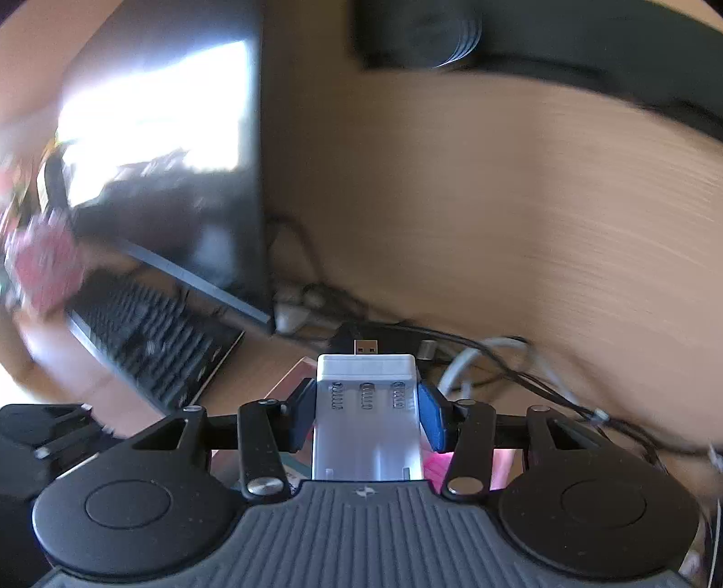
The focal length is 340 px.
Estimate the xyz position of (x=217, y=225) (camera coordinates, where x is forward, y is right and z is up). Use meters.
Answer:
(0.288, -0.132, 0.064)

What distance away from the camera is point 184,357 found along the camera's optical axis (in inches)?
13.66

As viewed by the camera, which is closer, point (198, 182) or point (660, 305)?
point (660, 305)

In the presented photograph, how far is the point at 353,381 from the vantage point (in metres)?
0.127

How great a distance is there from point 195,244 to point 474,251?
0.929ft

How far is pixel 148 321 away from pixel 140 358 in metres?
0.061

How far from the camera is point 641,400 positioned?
243 millimetres

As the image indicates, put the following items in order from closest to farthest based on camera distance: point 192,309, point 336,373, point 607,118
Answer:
point 336,373
point 607,118
point 192,309

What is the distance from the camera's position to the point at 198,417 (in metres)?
0.078

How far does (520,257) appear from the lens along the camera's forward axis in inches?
10.80

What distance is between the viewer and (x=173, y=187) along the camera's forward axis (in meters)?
0.309

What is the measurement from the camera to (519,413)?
30.7 centimetres

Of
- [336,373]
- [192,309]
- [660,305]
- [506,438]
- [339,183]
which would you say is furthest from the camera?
[192,309]

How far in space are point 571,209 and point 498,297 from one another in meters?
0.113

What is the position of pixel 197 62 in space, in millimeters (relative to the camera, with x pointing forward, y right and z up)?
(215, -140, 198)

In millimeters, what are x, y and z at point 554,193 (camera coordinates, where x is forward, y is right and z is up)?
(229, 152, 81)

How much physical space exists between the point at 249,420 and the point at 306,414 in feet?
0.095

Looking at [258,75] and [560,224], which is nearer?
[258,75]

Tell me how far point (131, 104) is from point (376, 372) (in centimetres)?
42.8

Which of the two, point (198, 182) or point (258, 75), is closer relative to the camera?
point (258, 75)

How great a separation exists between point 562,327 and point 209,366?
0.367 metres

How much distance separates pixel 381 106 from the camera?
27.8 cm

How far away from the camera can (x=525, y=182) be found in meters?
0.240
